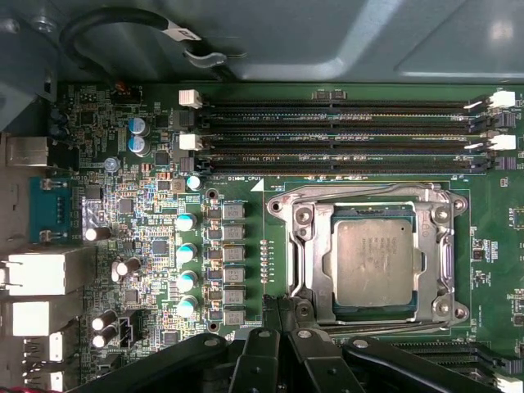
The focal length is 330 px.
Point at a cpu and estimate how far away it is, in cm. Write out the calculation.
Position in the image: (372, 264)
Edge pixels: (371, 219), (371, 306)
Apparent span = 306 - 219 = 87 px
Actual span ~ 4.3 cm
Depth = focal length * actual span / apparent span = 330 * 4.3 / 87 = 16.3 cm
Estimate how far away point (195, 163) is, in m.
0.148
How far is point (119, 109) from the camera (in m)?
0.165
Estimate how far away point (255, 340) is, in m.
0.104
